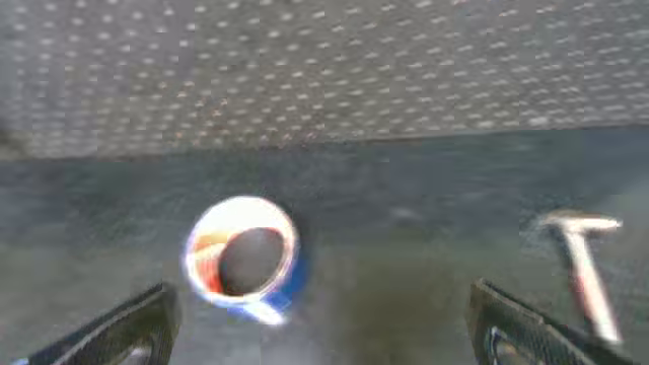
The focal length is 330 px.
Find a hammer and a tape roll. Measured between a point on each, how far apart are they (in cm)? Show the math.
Hammer: at (575, 223), depth ≈ 27.3 cm
Tape roll: at (244, 213), depth ≈ 29.4 cm
Offset across the image ≈ 27.8 cm
Depth offset = 29.4 - 27.3 = 2.1 cm
Distance = √(offset across the image² + depth offset²) = √(27.8² + 2.1²) = 27.9 cm
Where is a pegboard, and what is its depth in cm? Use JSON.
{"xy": [143, 76], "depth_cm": 30.4}
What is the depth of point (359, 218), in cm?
31.3
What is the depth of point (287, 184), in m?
0.344
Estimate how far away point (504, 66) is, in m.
0.278
